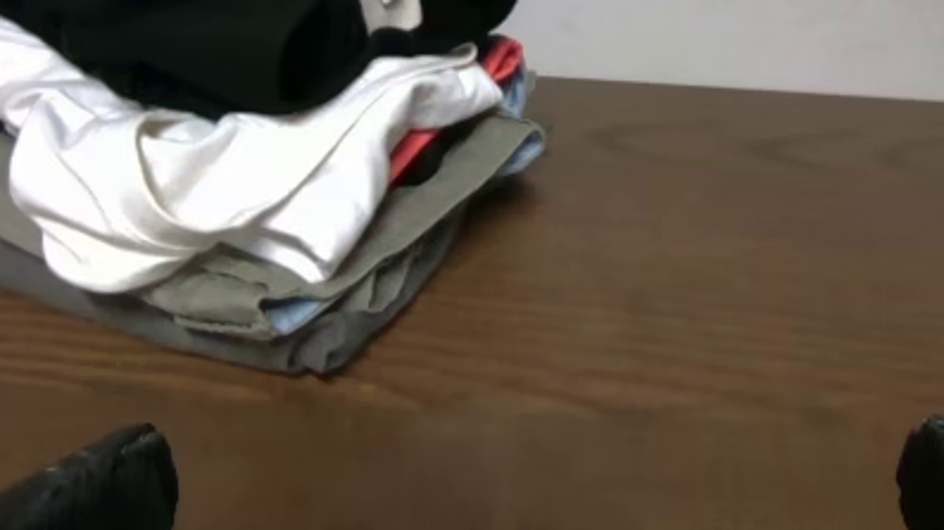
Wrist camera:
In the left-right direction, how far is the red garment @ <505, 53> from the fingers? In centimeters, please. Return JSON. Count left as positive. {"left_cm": 2.0}
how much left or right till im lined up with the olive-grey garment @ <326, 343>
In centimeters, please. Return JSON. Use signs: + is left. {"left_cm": 8.6}
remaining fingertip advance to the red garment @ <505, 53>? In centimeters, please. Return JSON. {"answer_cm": 34.4}
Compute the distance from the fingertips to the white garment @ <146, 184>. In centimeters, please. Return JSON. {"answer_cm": 23.7}
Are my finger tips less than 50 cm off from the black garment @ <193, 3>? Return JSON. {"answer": true}
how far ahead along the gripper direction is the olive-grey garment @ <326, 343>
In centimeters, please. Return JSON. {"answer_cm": 18.1}
